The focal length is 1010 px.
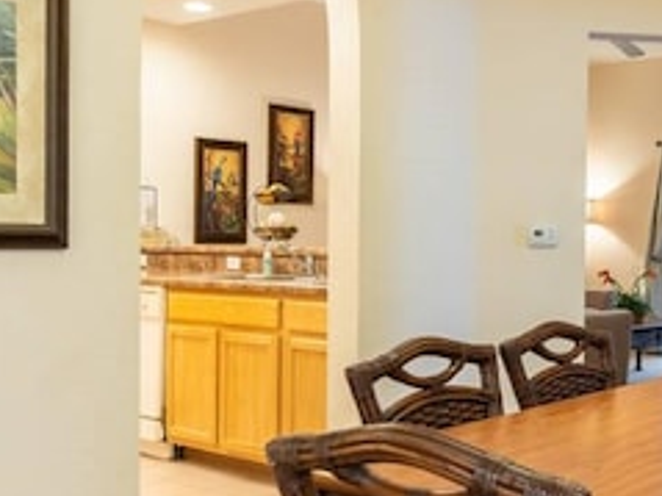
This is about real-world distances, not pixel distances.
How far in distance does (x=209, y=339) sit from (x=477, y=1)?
6.45ft

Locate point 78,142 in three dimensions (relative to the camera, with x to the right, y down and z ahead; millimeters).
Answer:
(-717, -307, 3141)

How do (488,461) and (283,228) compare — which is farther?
(283,228)

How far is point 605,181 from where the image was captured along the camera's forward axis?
9.91 metres

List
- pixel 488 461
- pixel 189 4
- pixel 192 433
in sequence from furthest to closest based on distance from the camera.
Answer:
pixel 189 4, pixel 192 433, pixel 488 461

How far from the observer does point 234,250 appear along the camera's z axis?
20.1 ft

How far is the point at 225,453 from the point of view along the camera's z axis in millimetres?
4768

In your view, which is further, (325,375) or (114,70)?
(325,375)

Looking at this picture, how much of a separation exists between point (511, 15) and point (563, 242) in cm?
101

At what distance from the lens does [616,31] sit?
4.32 metres

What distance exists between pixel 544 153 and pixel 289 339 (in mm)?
1357

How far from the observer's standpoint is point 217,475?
4798 mm

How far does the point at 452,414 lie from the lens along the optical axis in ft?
7.47

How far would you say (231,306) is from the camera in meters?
4.71

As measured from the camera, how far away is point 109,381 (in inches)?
127

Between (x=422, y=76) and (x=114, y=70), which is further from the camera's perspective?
(x=422, y=76)

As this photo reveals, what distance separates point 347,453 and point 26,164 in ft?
6.86

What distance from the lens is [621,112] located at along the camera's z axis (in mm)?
9782

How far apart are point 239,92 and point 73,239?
396 cm

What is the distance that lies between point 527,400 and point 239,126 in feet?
15.6

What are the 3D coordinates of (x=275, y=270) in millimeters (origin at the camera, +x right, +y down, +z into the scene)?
(-289, 126, 5822)

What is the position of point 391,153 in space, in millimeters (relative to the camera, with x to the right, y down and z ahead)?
(246, -368, 3961)

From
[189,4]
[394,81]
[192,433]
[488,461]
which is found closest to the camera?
[488,461]
